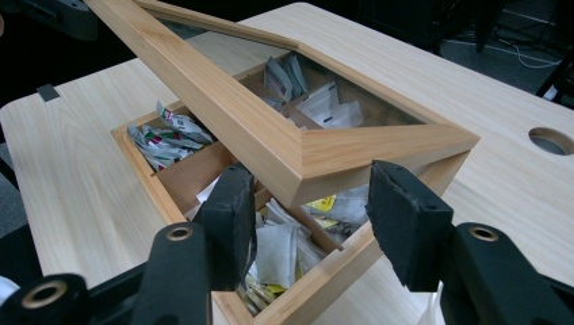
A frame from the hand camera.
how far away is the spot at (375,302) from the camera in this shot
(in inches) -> 9
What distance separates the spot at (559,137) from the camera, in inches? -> 14
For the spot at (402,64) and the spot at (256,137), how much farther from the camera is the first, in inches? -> 15
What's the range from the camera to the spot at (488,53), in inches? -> 67
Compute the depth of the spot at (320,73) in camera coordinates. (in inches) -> 13
